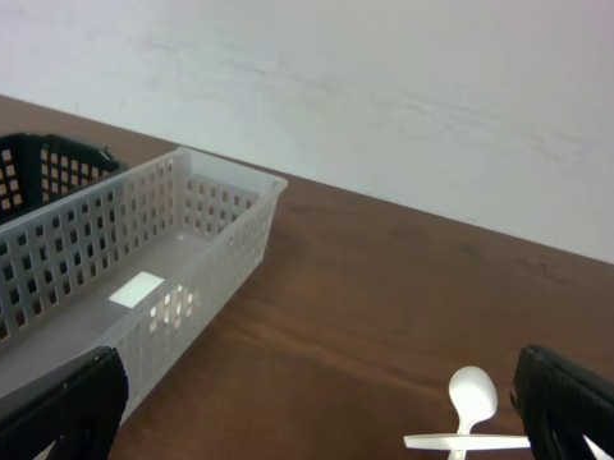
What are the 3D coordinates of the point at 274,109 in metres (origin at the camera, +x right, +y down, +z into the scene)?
(-0.046, -0.171, 0.585)

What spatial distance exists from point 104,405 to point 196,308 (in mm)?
216

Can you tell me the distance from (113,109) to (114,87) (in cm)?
3.5

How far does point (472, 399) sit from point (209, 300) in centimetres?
21.8

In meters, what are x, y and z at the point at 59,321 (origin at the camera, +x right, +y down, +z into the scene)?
(-0.187, 0.069, 0.314)

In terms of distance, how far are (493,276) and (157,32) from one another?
55.0cm

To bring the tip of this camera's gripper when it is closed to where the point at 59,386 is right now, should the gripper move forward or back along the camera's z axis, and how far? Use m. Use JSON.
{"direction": "back", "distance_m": 0.021}

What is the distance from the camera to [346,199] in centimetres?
60.2

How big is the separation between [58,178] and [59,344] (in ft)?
0.58

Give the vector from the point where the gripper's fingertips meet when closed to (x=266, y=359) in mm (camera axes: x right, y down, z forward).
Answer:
(-32, 66, 228)

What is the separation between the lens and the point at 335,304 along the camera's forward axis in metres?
0.40

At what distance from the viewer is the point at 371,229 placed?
1.764 ft

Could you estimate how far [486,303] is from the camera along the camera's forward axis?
1.450 ft

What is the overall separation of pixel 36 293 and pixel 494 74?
52.0 centimetres

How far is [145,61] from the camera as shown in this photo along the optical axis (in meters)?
0.60

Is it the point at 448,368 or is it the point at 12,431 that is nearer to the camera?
the point at 12,431

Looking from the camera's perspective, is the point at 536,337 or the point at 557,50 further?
the point at 557,50

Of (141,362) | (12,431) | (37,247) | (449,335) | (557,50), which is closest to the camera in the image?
(12,431)

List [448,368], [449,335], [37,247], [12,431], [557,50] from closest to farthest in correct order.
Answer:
[12,431] → [37,247] → [448,368] → [449,335] → [557,50]

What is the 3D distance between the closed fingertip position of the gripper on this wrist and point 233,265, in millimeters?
252

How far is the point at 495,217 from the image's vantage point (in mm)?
583

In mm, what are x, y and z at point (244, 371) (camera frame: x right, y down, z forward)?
(-46, 105, 309)

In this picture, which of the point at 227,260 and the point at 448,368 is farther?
the point at 448,368

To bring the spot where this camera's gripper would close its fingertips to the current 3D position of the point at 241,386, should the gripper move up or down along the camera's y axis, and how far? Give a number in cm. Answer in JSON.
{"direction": "down", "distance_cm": 7.7}

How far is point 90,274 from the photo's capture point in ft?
1.13

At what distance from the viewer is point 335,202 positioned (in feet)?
1.92

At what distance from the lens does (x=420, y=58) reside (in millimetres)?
506
